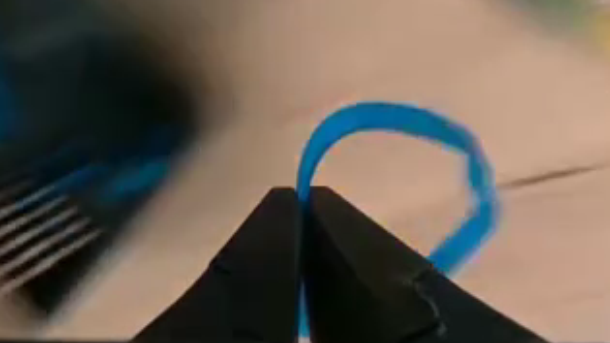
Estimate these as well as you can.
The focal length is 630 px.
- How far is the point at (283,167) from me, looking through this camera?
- Approx. 9.7 inches.
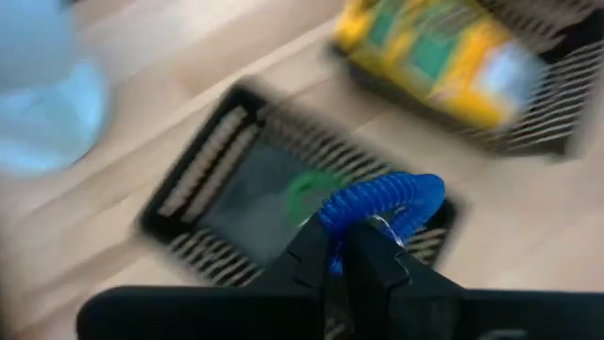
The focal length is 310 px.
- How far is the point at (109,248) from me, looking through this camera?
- Approx. 8.9 inches.
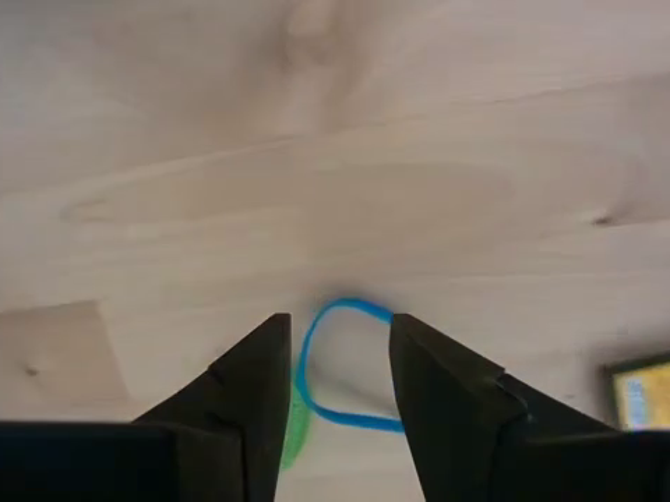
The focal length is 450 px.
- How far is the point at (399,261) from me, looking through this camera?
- Approx. 6.6 inches.
